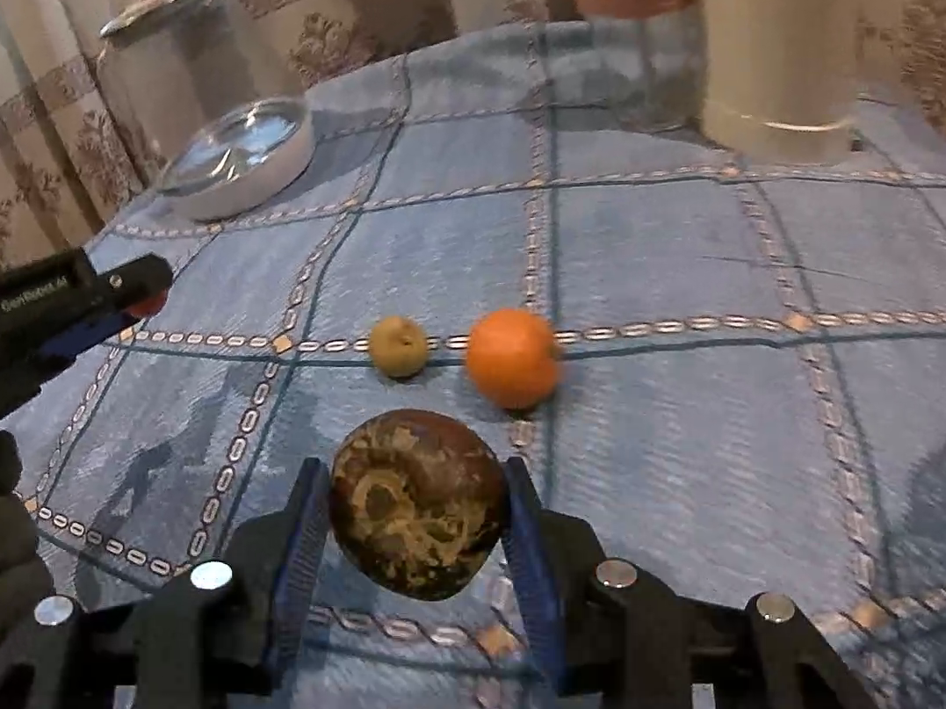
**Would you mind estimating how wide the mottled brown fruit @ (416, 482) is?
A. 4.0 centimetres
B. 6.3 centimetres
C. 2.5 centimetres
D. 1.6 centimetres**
A.

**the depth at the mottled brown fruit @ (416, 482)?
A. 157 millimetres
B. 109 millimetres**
B.

